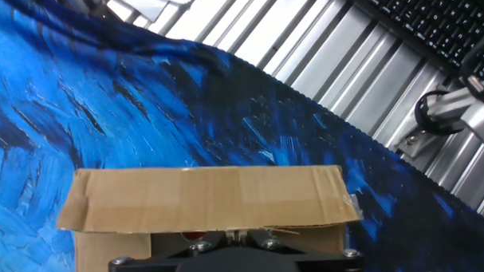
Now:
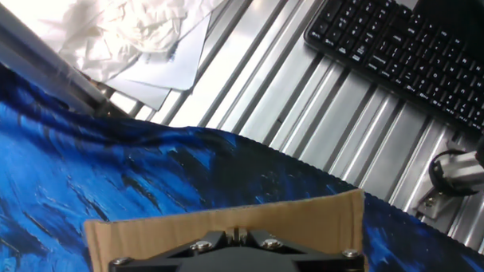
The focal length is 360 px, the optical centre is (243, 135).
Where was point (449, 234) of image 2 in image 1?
[425, 173]
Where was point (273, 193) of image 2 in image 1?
[261, 116]
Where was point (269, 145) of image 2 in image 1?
[263, 70]
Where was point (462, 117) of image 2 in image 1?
[455, 62]
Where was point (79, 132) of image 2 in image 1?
[73, 35]
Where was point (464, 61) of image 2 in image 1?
[466, 6]
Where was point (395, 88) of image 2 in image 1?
[394, 26]
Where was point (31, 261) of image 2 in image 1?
[19, 154]
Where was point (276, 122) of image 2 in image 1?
[271, 49]
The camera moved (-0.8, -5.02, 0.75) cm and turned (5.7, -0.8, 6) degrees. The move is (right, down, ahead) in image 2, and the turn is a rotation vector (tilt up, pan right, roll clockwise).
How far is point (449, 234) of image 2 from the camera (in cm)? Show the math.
In image 1: (425, 173)
Lens distortion: small
With the camera's turn undone = (425, 173) rotated by (-5.7, 0.8, -6) degrees = (439, 190)
Parallax in y = 190 − 234 = -44 px
Pixels from centre = 190 − 135 = 55 px
Depth = (focal length × move down − pixels from centre × move ahead) / parallax = (360 × (-5.02) − 55 × 0.75) / (-44) = (-1807.2 − 41.25) / (-44) = -1848.45 / (-44) = 42.0 cm
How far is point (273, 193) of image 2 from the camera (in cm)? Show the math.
In image 1: (261, 116)
Lens distortion: small
With the camera's turn undone = (261, 116) rotated by (-5.7, 0.8, -6) degrees = (266, 150)
Parallax in y = 150 − 193 = -43 px
Pixels from centre = 150 − 135 = 15 px
Depth = (focal length × move down − pixels from centre × move ahead) / parallax = (360 × (-5.02) − 15 × 0.75) / (-43) = (-1807.2 − 11.25) / (-43) = -1818.45 / (-43) = 42.3 cm
